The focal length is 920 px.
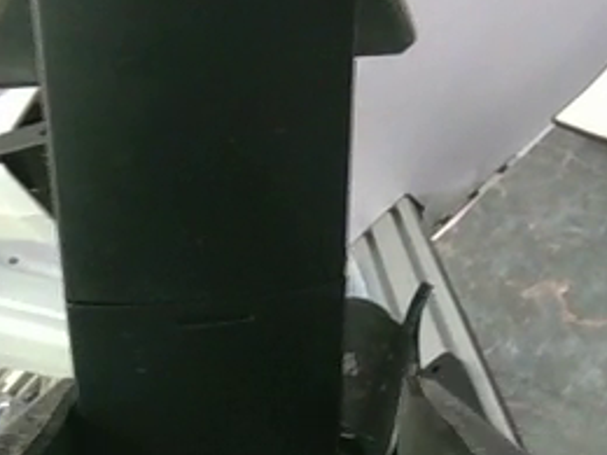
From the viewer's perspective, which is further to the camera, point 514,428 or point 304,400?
point 514,428

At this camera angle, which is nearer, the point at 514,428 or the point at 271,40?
the point at 271,40

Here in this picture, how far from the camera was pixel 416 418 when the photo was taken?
0.415 ft

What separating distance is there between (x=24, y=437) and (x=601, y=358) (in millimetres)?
436

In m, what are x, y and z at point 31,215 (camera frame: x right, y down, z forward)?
(-0.108, -0.004, 0.359)

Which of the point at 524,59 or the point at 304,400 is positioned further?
the point at 524,59

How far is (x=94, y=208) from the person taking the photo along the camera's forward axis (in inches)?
4.37

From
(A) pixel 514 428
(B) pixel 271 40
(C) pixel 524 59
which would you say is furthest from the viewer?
(C) pixel 524 59

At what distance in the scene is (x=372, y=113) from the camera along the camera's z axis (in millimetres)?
739

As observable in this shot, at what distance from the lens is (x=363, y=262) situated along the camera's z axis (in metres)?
0.76

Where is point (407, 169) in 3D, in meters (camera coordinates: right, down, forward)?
(0.085, -0.047, 0.764)

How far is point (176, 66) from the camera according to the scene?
0.11 metres

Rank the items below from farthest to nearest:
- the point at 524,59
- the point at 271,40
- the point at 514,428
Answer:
the point at 524,59 → the point at 514,428 → the point at 271,40

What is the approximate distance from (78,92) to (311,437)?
0.06 meters

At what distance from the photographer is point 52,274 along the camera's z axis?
1.538ft

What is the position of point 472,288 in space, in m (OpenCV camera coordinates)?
(0.115, 0.042, 0.628)

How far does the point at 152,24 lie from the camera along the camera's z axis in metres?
0.10

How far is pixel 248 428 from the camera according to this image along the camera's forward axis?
0.413 feet

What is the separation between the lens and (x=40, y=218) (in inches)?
14.01

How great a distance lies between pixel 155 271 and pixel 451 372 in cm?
49.3

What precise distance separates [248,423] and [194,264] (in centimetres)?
2.5

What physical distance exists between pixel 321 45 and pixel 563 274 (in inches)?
19.08

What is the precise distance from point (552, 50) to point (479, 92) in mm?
62
